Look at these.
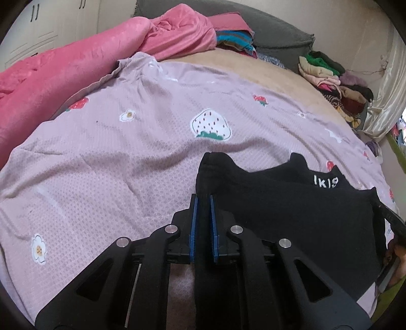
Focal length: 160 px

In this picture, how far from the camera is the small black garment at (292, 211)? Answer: approx. 141 mm
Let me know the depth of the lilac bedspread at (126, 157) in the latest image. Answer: approx. 144 mm
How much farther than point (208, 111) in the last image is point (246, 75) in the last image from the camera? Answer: approx. 362 mm
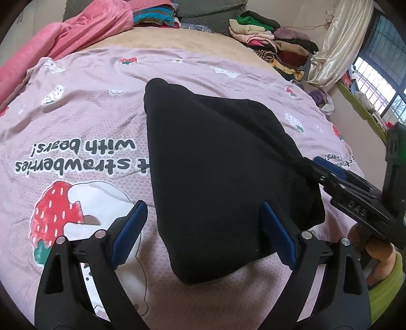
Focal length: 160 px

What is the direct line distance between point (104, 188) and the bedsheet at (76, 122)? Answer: approx. 127 mm
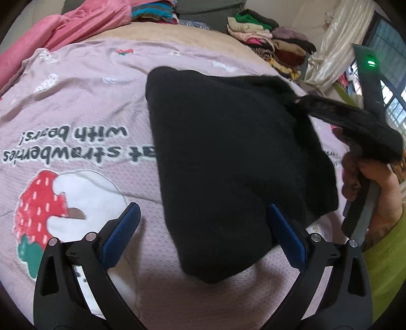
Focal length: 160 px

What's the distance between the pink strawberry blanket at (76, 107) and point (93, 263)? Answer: approx. 215 mm
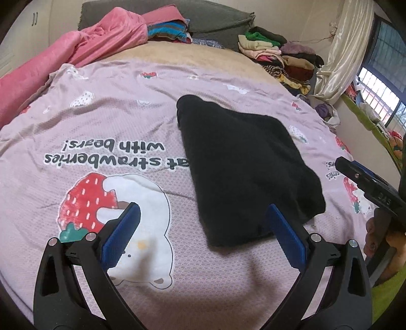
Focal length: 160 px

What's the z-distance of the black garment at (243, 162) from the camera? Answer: approx. 169 mm
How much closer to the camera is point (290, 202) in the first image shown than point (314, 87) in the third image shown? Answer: 1070 mm
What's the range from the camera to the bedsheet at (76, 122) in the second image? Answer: approx. 176 mm
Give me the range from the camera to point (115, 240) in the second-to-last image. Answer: approx. 68 mm
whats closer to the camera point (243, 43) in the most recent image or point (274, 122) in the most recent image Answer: point (274, 122) in the most recent image
